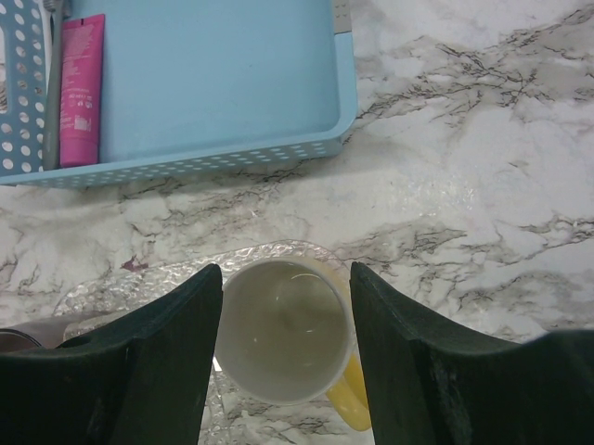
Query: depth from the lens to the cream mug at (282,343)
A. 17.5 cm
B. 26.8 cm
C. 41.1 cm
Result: B.
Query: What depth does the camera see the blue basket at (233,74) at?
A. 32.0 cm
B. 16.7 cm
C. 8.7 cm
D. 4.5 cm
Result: A.
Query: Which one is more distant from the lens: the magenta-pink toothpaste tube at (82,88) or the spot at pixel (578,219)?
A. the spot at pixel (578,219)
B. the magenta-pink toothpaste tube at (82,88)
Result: B.
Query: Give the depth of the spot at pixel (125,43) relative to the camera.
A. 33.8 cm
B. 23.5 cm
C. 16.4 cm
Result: A.
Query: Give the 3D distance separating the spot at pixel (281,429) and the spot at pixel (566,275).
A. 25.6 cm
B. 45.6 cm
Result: A.
